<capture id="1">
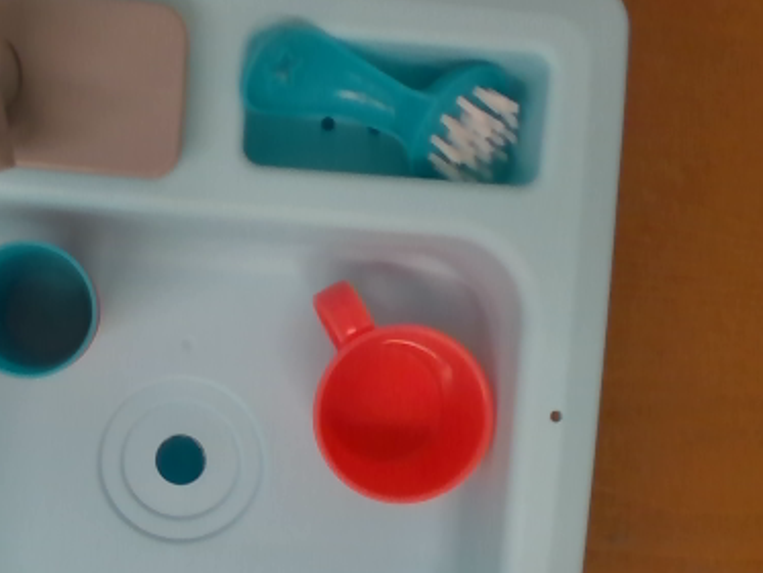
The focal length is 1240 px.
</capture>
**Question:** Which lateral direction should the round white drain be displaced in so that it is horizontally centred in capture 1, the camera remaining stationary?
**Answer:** Right.

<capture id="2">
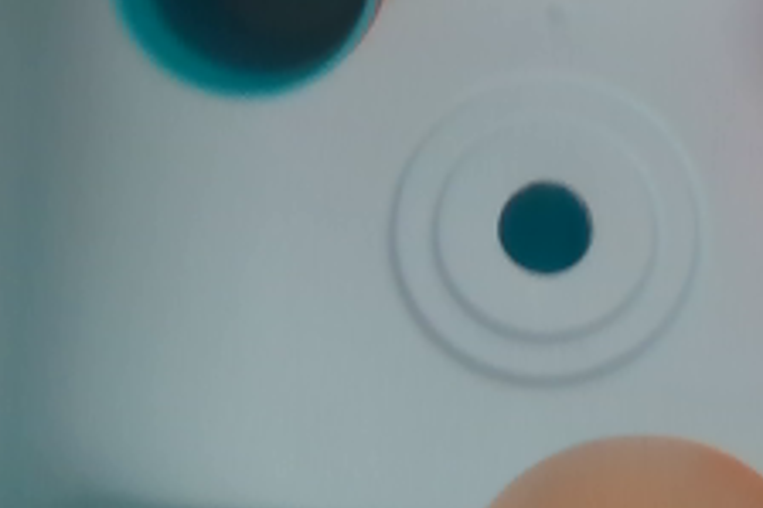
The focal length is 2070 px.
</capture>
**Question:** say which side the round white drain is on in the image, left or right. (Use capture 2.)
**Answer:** Right.

